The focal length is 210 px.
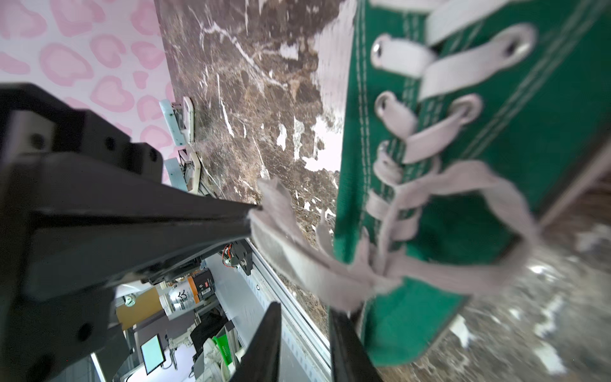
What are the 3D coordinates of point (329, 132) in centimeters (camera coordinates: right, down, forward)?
(1.9, -4.2, 16.1)

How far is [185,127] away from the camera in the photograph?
17.15 inches

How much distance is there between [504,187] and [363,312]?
95 mm

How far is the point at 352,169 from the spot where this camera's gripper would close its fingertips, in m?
0.065

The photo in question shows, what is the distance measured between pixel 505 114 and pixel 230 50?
0.256 metres

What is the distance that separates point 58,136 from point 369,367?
0.147 meters

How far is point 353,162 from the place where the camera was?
0.332 feet

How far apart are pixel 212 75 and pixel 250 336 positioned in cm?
59.8

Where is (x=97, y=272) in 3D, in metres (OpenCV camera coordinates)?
(-0.069, 0.025, 0.071)

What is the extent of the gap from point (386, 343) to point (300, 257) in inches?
3.96

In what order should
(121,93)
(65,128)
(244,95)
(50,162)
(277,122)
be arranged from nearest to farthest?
(50,162), (65,128), (277,122), (244,95), (121,93)

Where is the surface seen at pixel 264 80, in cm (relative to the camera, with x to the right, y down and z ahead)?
(-3.8, -10.0, 20.4)

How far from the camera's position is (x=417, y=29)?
6.6cm

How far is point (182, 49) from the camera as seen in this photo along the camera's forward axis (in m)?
0.353

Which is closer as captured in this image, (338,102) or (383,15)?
(383,15)

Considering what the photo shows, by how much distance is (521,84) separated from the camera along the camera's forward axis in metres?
0.061

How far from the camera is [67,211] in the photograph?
69 millimetres

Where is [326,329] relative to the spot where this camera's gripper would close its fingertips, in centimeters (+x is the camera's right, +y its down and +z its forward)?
(2.7, 10.3, 16.1)

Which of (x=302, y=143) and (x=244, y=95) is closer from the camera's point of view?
(x=302, y=143)

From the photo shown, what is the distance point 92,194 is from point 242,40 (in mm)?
200

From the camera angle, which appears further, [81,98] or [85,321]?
[81,98]

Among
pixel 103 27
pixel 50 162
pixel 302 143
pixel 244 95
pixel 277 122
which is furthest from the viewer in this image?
pixel 103 27

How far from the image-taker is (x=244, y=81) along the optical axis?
9.20 inches

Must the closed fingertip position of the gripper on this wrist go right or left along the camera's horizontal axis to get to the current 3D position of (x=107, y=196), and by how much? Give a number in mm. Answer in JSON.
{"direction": "left", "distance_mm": 68}

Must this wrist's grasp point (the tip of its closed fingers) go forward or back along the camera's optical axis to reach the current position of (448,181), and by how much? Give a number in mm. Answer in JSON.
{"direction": "back", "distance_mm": 26}

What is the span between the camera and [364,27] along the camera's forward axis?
0.264 ft

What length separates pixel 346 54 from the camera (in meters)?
0.132
